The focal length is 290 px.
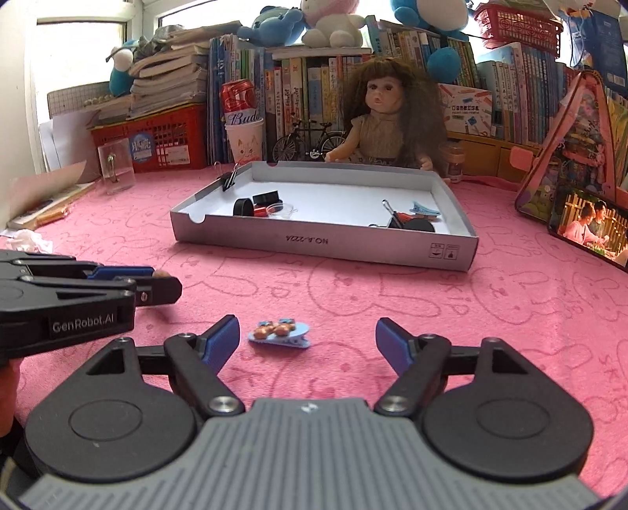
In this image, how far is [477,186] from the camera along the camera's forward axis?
485 millimetres

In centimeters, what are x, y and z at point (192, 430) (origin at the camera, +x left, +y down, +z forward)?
(2.3, 3.5, 4.6)

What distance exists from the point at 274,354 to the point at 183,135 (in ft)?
1.930

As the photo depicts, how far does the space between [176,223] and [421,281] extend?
24.5cm

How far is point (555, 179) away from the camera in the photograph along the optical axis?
12.17 inches

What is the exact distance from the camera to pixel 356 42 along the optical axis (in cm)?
50.0

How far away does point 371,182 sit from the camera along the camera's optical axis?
442mm

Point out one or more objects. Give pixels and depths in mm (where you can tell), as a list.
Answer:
- doll (383, 130): 461 mm
- white cardboard tray (314, 243): 260 mm
- light blue hair clip (280, 334): 170 mm
- lit phone (589, 230)

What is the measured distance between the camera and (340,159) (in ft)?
1.596

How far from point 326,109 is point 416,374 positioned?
1.978ft

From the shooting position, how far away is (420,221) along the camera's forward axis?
11.21 inches

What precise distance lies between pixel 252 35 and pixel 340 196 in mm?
461

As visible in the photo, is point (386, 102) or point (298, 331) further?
point (386, 102)

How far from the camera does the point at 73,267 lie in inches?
5.73

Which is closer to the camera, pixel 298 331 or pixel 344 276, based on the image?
pixel 298 331

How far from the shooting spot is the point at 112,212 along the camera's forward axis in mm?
394

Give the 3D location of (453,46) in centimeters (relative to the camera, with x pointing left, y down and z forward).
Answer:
(-30.4, -43.5, 45.5)

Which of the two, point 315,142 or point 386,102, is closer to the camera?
point 386,102
